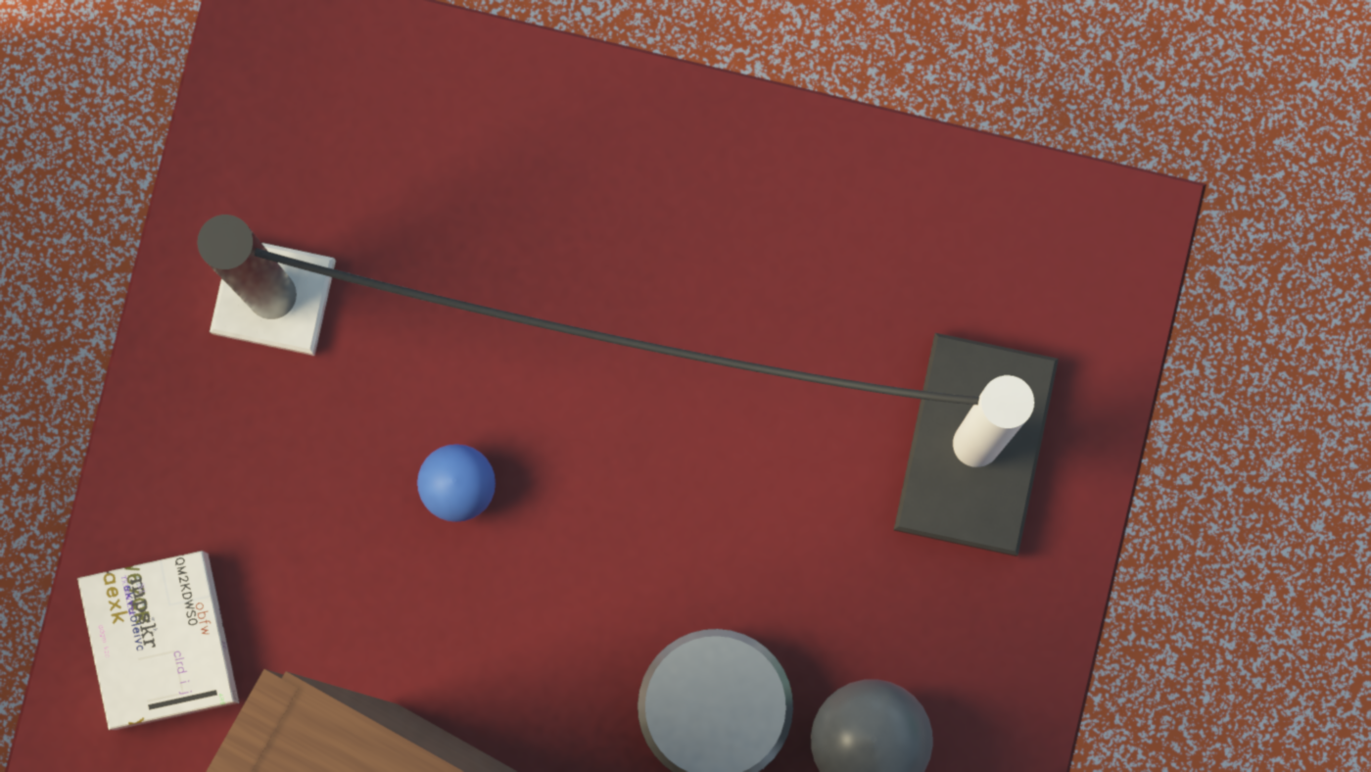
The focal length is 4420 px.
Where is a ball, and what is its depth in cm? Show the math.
Location: (456, 483)
Edge pixels: (429, 456), (483, 510)
Span in pixels = √((483 - 429)² + (510 - 456)²) = 76 px
True span ≈ 4.2 cm
Depth = focal length · true span / span in pixels = 4420 · 4.2 / 76 = 244.3 cm
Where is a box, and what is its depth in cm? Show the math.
Location: (158, 640)
Edge pixels: (142, 564), (174, 716)
Span in pixels = √((174 - 142)² + (716 - 564)²) = 155 px
True span ≈ 8.5 cm
Depth = focal length · true span / span in pixels = 4420 · 8.5 / 155 = 242.4 cm
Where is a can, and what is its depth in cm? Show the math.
Location: (715, 703)
Edge pixels: (638, 700), (791, 700)
Span in pixels = 791 - 638 = 153 px
True span ≈ 8.4 cm
Depth = focal length · true span / span in pixels = 4420 · 8.4 / 153 = 242.7 cm
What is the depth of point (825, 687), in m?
2.45
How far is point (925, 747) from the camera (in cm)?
240.1
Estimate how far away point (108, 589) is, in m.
2.43
